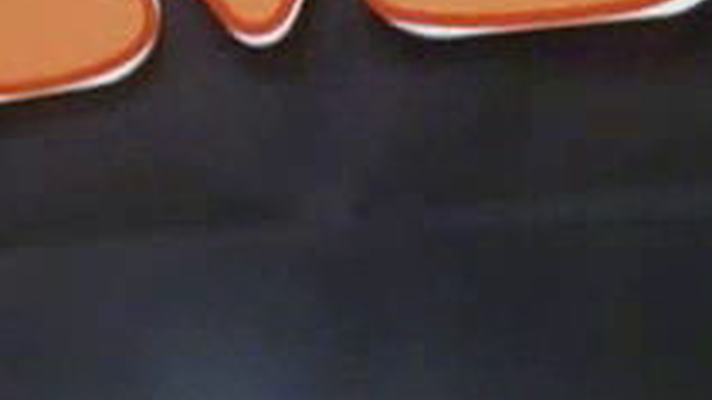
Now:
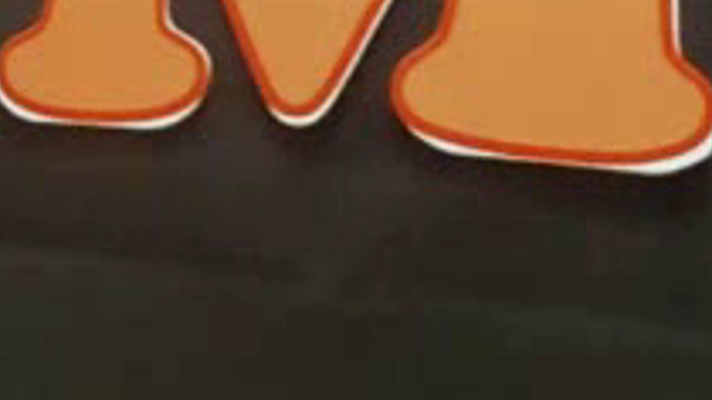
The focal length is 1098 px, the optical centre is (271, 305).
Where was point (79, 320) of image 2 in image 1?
[77, 317]
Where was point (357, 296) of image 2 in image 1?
[380, 224]
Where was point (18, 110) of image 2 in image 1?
out of view
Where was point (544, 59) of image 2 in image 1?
out of view
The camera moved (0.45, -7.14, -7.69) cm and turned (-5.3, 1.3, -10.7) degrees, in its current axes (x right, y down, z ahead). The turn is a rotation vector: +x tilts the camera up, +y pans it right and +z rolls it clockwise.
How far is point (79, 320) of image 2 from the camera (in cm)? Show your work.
In image 1: (77, 317)
Lens distortion: small
Without the rotation = (77, 317) rotated by (5.3, -1.3, 10.7) degrees = (61, 177)
Parallax in y = 177 - 320 = -143 px
Pixels from centre = 177 - 305 = -128 px
Depth = (focal length × move down - pixels from centre × move ahead) / parallax = (1098 × (-7.14) - (-128) × (-7.69)) / (-143) = (-7839.72 - 984.32) / (-143) = -8824.04 / (-143) = 61.7 cm
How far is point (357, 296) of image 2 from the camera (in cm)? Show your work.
In image 1: (380, 224)
Lens distortion: too large to triangulate
Estimated depth ≈ 56.0 cm
